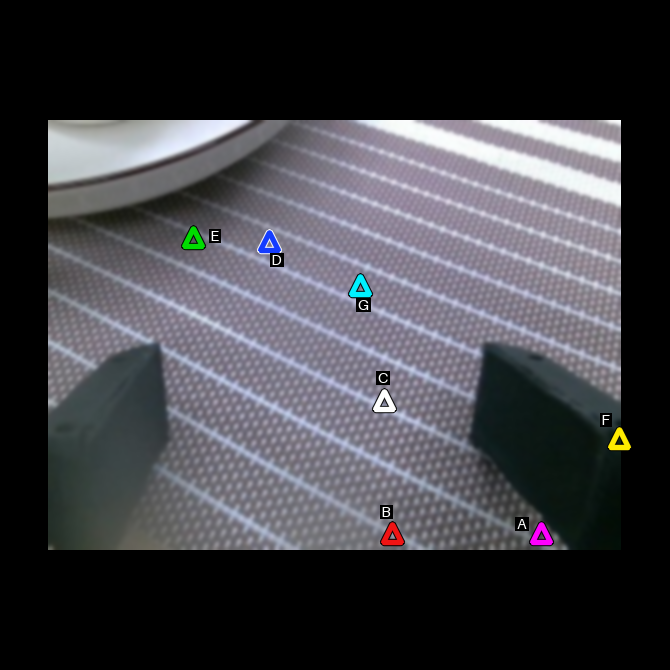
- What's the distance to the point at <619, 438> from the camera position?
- 6.6 cm from the camera.
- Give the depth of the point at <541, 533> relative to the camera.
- I'd say 9.9 cm.
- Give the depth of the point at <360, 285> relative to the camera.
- Estimated at 12.8 cm.
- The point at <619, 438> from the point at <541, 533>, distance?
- My estimate is 4.3 cm.
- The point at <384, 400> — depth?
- Depth: 11.0 cm.
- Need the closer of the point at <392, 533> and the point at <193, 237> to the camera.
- I'd say the point at <392, 533>.
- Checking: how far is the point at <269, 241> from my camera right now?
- Around 13.3 cm.
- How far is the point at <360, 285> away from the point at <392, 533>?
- 6.6 cm
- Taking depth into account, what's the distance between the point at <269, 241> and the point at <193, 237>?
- 2.4 cm
